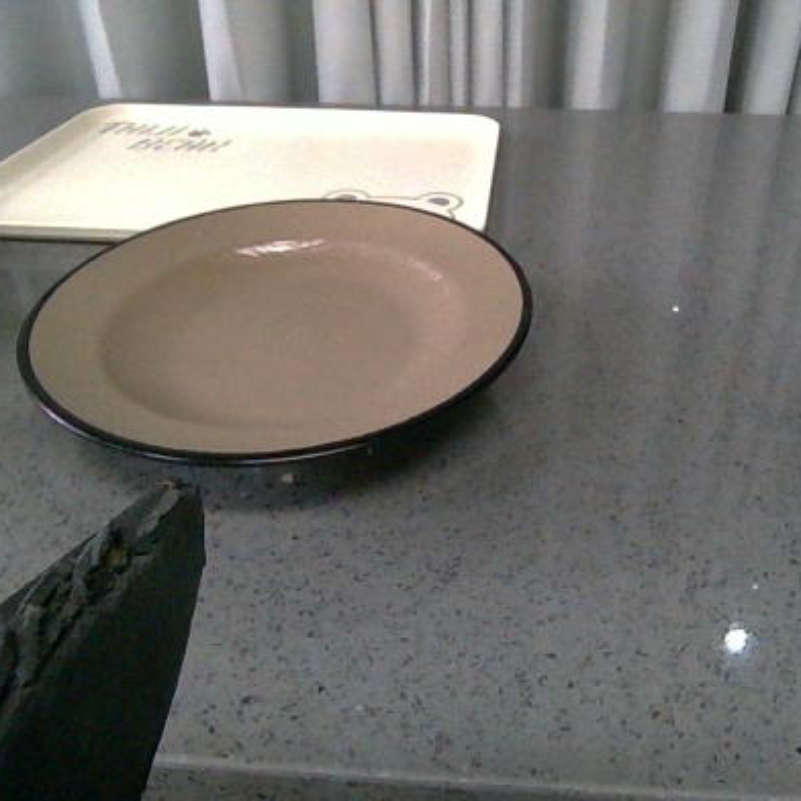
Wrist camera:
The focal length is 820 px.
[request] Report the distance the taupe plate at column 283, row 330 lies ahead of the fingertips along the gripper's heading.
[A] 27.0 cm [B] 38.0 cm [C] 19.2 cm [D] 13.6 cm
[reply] [A] 27.0 cm
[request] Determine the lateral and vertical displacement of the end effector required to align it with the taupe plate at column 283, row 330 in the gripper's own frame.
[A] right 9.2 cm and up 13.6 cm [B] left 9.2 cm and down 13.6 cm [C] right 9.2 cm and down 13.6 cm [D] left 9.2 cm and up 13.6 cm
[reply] [B] left 9.2 cm and down 13.6 cm
